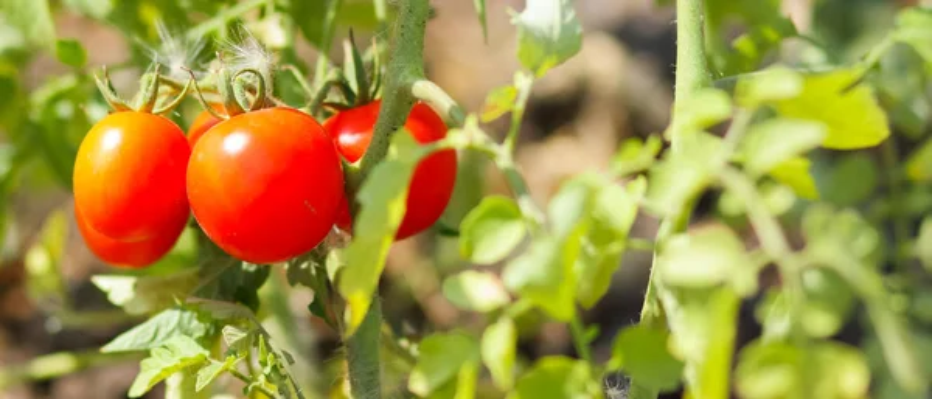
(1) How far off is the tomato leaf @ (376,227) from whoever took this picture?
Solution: 418 millimeters
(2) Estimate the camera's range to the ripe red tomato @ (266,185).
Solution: 507 millimeters
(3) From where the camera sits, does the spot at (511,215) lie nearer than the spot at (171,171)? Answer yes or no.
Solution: Yes
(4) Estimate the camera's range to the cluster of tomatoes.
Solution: 507 millimeters
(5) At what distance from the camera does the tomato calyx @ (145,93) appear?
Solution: 550 millimeters
